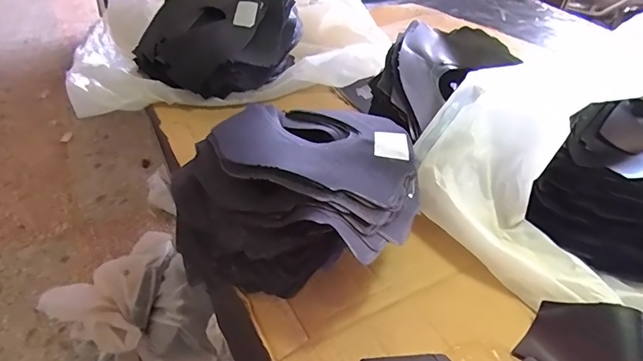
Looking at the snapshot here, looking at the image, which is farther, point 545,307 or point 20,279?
point 20,279

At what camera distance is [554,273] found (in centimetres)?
40.0

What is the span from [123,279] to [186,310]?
0.212 meters

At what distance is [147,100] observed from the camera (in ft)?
2.083

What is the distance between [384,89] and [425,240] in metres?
0.188

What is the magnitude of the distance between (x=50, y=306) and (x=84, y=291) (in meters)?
0.080

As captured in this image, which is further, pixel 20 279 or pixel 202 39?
pixel 20 279

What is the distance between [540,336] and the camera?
1.229ft

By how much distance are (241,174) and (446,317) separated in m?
0.231

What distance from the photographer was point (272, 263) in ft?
1.219

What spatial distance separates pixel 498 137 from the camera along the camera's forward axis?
460 mm

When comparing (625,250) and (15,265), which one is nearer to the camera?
(625,250)

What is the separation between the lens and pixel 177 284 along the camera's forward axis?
1.101 metres

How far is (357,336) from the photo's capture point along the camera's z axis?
1.217ft

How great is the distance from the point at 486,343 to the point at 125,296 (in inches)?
39.00

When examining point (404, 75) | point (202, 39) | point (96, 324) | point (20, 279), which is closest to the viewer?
point (404, 75)

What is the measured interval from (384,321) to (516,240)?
6.91 inches

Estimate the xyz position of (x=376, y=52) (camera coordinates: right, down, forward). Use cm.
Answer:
(9.1, -21.2, 69.3)

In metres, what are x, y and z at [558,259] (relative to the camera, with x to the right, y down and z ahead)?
(0.235, 0.078, 0.415)

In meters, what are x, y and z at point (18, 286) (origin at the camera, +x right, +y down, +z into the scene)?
(-0.941, 0.329, 1.303)

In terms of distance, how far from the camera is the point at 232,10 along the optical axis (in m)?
0.623

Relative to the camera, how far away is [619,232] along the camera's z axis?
1.353ft

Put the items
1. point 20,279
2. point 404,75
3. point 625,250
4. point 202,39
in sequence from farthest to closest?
point 20,279, point 202,39, point 404,75, point 625,250
